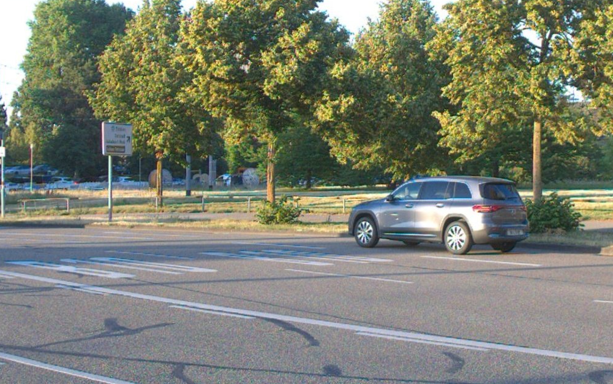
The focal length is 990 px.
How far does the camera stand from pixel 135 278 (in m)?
15.6

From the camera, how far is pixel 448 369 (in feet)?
26.5

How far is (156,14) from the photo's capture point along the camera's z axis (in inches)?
1757

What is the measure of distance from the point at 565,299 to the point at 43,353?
279 inches

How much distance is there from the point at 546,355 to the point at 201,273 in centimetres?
847

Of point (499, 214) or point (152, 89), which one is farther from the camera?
point (152, 89)

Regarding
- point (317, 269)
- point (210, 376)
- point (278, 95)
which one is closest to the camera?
point (210, 376)

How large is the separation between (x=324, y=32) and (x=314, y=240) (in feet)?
31.2

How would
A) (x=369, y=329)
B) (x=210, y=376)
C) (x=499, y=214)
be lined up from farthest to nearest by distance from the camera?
(x=499, y=214) > (x=369, y=329) > (x=210, y=376)

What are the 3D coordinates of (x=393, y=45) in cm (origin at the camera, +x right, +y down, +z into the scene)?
(347, -559, 3931)

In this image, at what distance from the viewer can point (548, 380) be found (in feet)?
25.2

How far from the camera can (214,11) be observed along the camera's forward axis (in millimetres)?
31883

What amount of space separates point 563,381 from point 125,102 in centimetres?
3915

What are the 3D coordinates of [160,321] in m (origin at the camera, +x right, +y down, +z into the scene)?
(-1.56, 1.32, 10.66)

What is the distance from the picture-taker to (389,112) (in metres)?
33.4

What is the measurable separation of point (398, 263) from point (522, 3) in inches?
385

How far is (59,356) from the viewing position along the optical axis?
8.59 meters

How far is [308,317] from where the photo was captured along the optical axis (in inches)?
437

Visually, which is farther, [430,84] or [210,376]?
[430,84]

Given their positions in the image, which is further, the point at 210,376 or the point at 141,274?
the point at 141,274

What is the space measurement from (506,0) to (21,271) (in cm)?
1623

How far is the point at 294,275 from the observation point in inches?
637

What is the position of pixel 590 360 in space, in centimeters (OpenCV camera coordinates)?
(249, 142, 863)
